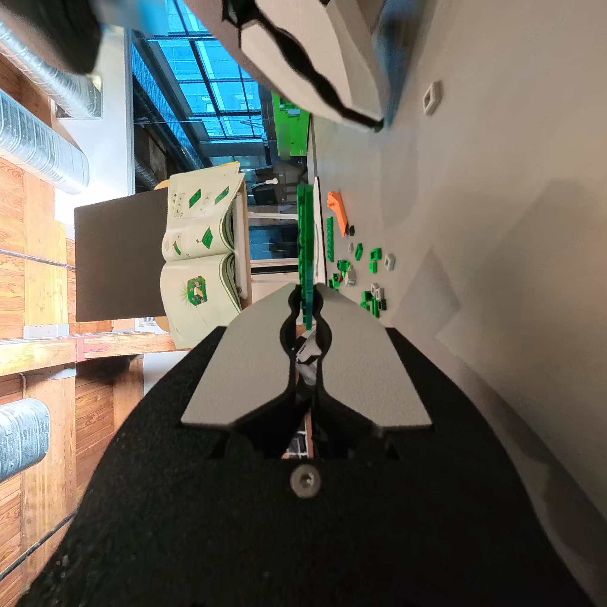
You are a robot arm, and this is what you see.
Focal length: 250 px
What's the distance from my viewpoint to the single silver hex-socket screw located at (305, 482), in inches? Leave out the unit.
2.1
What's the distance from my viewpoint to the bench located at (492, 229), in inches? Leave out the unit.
3.2
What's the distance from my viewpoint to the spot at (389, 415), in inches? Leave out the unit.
2.6
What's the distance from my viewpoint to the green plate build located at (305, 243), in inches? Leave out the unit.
3.8
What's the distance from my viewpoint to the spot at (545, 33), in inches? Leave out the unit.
2.4
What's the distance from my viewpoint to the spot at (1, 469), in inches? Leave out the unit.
60.5
